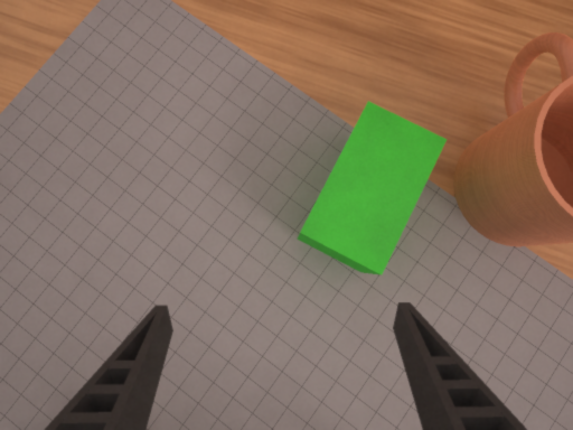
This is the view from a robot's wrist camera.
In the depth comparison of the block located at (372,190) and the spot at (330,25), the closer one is the block located at (372,190).
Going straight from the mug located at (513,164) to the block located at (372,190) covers 7.1 centimeters.
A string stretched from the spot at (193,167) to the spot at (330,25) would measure 14.5 centimeters.
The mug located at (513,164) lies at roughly 18.5 centimeters from the camera.
